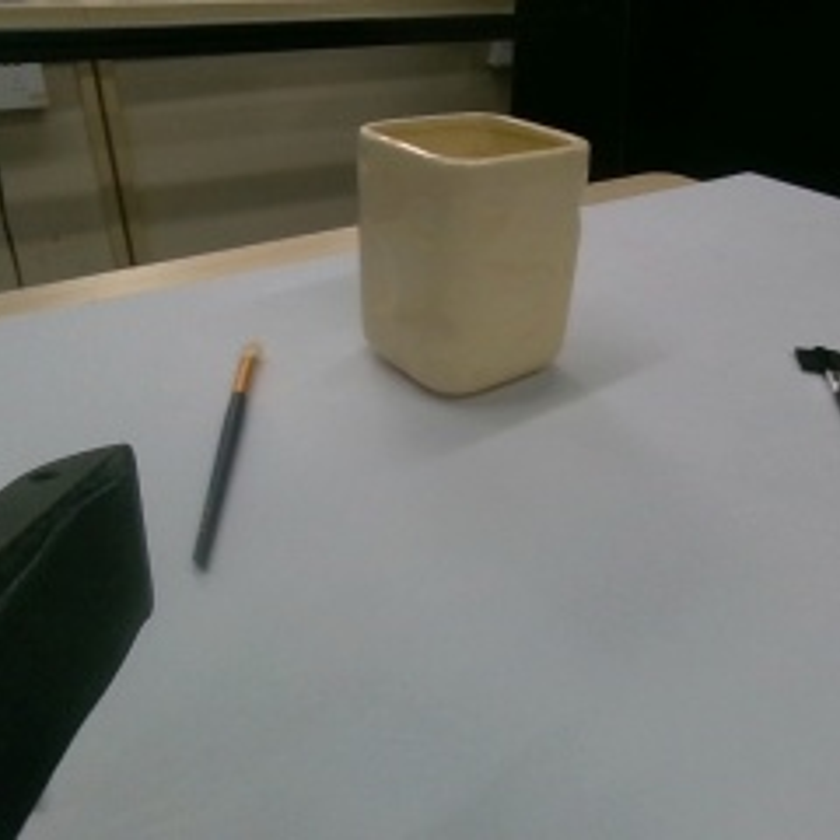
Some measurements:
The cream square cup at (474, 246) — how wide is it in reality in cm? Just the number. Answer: 9.7
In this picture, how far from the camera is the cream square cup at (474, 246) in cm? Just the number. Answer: 30.8
